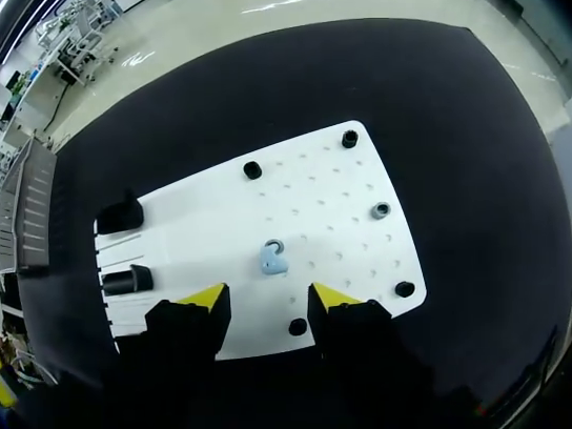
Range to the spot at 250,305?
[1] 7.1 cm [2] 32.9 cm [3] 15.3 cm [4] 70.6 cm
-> [3] 15.3 cm
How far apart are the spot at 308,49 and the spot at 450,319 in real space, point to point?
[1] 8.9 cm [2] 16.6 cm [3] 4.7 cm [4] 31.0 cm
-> [4] 31.0 cm
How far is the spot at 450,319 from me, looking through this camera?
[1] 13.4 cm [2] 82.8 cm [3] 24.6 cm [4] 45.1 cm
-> [1] 13.4 cm
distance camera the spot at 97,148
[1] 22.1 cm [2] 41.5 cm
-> [1] 22.1 cm
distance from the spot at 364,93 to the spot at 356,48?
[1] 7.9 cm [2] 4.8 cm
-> [1] 7.9 cm
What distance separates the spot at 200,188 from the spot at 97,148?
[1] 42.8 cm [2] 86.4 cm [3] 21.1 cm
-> [3] 21.1 cm
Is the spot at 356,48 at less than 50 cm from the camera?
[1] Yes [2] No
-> [1] Yes
